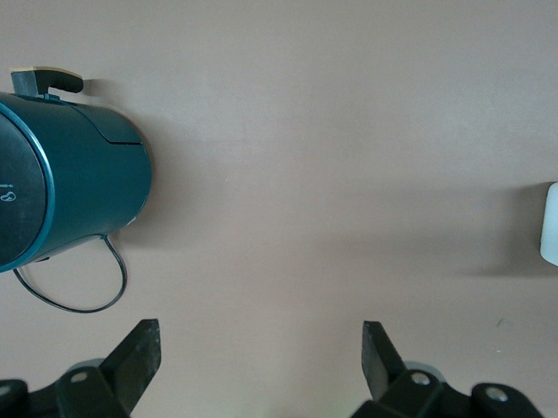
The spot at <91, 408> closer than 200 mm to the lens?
yes
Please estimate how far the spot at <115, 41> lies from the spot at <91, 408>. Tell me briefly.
Approximately 662 mm.
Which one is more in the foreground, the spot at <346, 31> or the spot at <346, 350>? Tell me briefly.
The spot at <346, 31> is the nearer one.
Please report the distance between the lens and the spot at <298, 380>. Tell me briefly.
Close to 679 mm.
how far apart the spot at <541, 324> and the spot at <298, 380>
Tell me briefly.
About 469 mm, straight-line.
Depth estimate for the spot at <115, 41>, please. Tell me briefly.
That's 600 mm.
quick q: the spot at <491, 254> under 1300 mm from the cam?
yes
